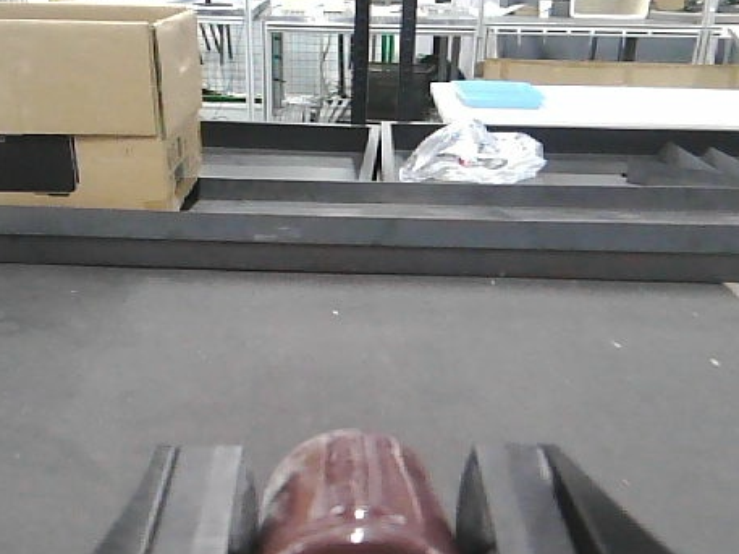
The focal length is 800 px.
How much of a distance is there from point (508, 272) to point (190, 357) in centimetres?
40.1

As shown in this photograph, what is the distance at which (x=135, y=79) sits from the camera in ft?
3.012

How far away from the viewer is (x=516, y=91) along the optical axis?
2.151 m

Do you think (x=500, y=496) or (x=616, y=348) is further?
(x=616, y=348)

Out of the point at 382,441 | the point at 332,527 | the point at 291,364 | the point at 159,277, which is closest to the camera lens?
the point at 332,527

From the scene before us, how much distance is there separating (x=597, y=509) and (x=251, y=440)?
1.924ft

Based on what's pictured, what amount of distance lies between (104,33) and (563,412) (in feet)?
2.092

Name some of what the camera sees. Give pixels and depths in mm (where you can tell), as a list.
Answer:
- crumpled clear bag [472, 155]
- dark red cylindrical capacitor [353, 545]: 89 mm
- raised dark ledge [388, 233]: 952 mm

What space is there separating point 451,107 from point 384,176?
635 mm

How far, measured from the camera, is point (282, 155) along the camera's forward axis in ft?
5.757

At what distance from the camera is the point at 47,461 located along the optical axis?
0.628m

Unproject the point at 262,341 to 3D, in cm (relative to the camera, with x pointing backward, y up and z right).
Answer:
(-81.3, -6.6, -10.9)

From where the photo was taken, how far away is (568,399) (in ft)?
2.395

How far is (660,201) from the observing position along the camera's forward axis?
1.157m

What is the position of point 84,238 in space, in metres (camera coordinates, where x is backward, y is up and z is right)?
(-0.963, 0.047, -0.344)

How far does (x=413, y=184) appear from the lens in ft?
3.856

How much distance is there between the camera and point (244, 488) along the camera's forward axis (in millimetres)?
102

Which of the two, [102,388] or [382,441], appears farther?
[102,388]
